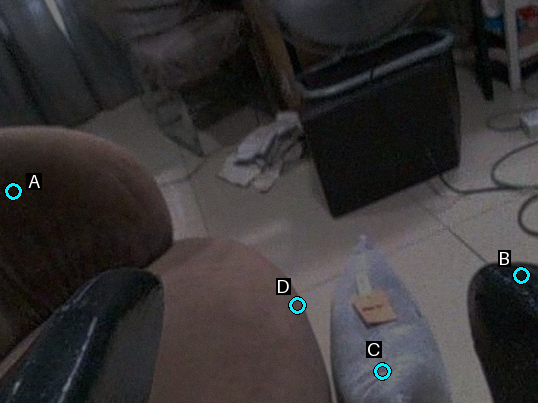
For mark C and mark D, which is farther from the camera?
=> mark D
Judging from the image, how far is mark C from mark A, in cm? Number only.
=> 61
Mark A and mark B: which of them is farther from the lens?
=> mark A
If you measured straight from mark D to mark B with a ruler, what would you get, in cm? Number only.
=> 71
